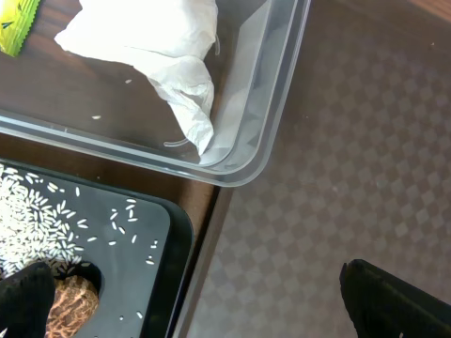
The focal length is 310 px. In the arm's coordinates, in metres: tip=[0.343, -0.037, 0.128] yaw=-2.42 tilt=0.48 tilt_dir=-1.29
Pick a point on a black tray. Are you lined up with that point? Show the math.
Black tray: at (134, 283)
Where the gripper would land: (157, 210)
Gap right in the picture ≈ -0.017 m
Gap up in the picture ≈ -0.054 m
Picture right, in the arm's axes = (cos(yaw), sin(yaw)) = (cos(-2.42), sin(-2.42)) = (-0.751, -0.661)
Picture up, in the arm's axes = (-sin(yaw), cos(yaw)) = (0.661, -0.751)
Move = gap right × picture right + gap up × picture up = -0.017 × (-0.751, -0.661) + (-0.054) × (0.661, -0.751) = (-0.023, 0.052) m
New position = tip + move = (0.343, -0.037) + (-0.023, 0.052) = (0.320, 0.015) m
Distance to move = √((-0.023)² + 0.052²) = 0.057 m
Lined up (within 0.02 m)? 0.057 ≥ 0.02, so no
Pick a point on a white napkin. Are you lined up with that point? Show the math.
White napkin: at (153, 36)
Where the gripper would land: (157, 210)
Gap right in the picture ≈ -0.006 m
Gap up in the picture ≈ 0.120 m
Picture right, in the arm's axes = (cos(yaw), sin(yaw)) = (cos(-2.42), sin(-2.42)) = (-0.751, -0.661)
Picture up, in the arm's axes = (-sin(yaw), cos(yaw)) = (0.661, -0.751)
Move = gap right × picture right + gap up × picture up = -0.006 × (-0.751, -0.661) + 0.120 × (0.661, -0.751) = (0.084, -0.086) m
New position = tip + move = (0.343, -0.037) + (0.084, -0.086) = (0.427, -0.123) m
Distance to move = √(0.084² + (-0.086)²) = 0.120 m
Lined up (within 0.02 m)? 0.120 ≥ 0.02, so no
